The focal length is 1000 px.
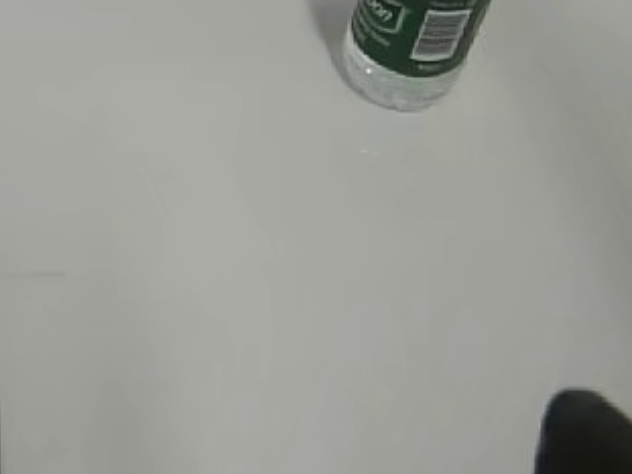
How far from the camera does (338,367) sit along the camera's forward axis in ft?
1.287

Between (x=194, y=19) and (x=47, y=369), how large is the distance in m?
0.208

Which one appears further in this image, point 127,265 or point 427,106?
point 427,106

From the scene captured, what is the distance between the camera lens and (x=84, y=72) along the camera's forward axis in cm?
46.2

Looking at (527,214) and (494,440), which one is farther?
(527,214)

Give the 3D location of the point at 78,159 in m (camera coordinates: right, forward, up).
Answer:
(-0.104, 0.430, 0.034)

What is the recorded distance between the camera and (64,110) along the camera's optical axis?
445mm

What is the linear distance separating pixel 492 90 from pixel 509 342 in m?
0.147

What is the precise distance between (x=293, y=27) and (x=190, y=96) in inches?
3.01

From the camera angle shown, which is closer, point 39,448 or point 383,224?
point 39,448

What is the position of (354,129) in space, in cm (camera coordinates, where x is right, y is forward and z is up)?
(1.8, 47.1, 5.1)

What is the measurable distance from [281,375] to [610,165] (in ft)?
0.667

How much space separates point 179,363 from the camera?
1.249 feet

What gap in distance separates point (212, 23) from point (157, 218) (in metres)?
0.130

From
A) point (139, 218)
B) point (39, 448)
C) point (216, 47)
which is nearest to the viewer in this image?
point (39, 448)

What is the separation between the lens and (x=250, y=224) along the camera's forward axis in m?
0.426

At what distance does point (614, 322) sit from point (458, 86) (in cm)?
14.2

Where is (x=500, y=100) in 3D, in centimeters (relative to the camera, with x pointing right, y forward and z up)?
(9.2, 50.1, 6.8)

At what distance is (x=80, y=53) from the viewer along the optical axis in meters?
0.469

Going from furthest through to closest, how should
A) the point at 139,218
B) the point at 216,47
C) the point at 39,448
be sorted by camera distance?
the point at 216,47, the point at 139,218, the point at 39,448

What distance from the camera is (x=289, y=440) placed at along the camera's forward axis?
0.370 metres

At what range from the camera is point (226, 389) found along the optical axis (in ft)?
1.239

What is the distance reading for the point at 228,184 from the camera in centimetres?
43.8
